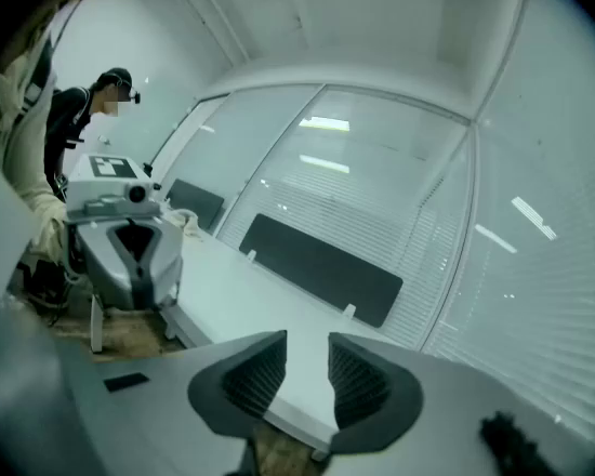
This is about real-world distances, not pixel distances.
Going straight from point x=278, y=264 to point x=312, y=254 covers 159mm.
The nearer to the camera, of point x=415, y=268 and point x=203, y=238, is point x=415, y=268.
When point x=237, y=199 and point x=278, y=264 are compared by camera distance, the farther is point x=237, y=199.
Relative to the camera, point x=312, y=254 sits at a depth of 703mm.
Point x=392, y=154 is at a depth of 747mm.
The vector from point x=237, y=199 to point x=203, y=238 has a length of 325mm.
